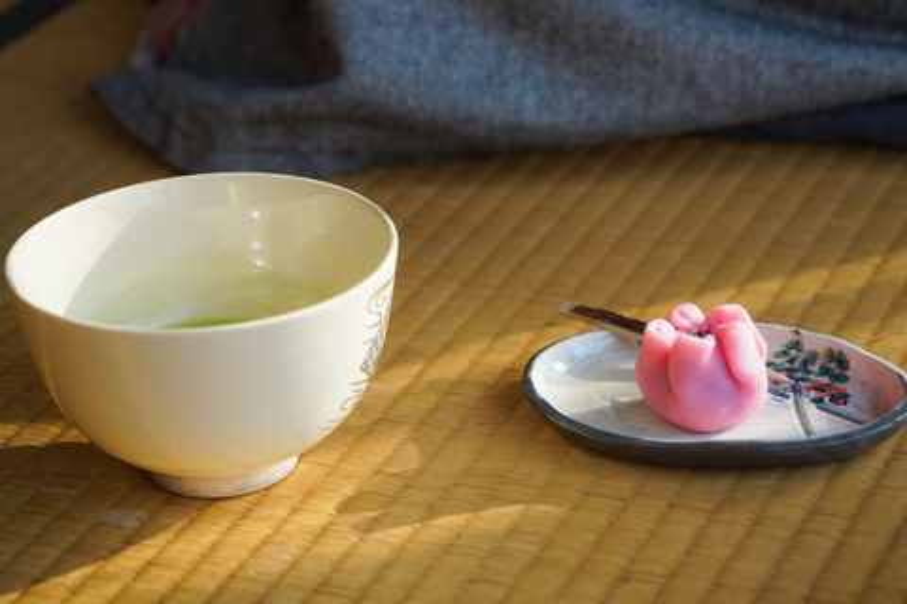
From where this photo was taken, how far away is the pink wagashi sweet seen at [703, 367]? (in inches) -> 22.2 inches
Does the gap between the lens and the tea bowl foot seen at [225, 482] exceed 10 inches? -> Yes
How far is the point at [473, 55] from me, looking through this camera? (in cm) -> 79.9 centimeters
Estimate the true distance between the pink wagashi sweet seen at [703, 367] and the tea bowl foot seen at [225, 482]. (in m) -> 0.164 meters
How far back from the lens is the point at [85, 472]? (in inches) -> 22.7 inches
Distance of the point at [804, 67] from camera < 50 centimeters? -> No
